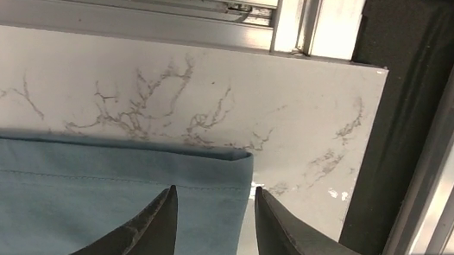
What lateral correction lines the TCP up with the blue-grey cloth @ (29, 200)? Left: 9.3 cm
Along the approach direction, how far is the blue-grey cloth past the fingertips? Approx. 0.9 cm
